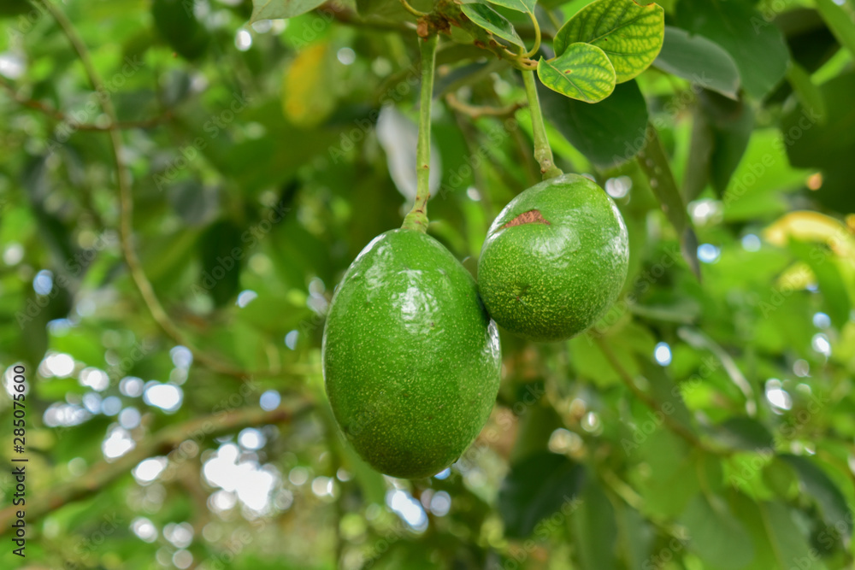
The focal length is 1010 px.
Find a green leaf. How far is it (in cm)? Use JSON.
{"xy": [669, 195], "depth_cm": 49.7}
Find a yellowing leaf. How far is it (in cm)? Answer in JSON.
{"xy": [309, 87], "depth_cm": 71.2}
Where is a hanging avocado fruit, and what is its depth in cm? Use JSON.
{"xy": [410, 341], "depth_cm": 41.3}
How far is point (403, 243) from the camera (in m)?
0.436
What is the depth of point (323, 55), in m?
0.735
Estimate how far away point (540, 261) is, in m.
0.413
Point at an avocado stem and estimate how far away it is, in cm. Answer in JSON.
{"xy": [423, 140], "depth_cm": 43.8}
